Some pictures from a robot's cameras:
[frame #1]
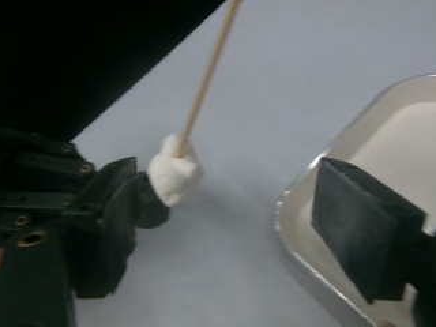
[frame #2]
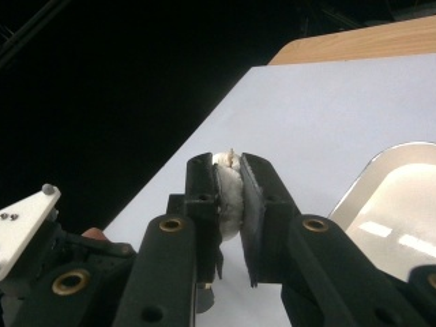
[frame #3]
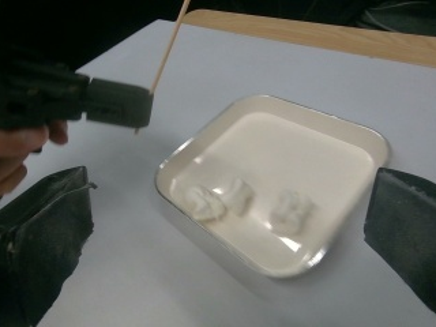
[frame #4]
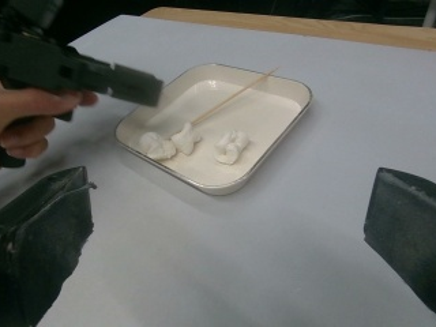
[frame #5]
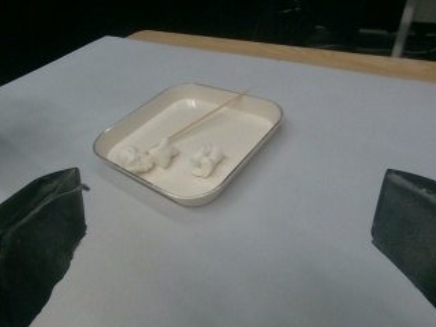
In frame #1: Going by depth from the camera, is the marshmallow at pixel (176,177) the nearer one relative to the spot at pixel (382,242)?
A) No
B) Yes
A
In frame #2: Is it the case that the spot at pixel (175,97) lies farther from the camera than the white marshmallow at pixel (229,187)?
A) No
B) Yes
B
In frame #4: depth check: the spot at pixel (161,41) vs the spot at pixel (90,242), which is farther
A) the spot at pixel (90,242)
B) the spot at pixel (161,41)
B
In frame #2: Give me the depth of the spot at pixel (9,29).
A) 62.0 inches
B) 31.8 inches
B
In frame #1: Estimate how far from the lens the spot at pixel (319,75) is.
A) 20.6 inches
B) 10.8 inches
B
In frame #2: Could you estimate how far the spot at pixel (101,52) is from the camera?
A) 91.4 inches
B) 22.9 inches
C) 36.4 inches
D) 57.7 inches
C
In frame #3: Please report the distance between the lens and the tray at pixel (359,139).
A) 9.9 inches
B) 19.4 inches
A
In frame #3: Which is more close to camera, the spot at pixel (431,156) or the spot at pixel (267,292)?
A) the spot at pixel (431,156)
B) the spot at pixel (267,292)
B
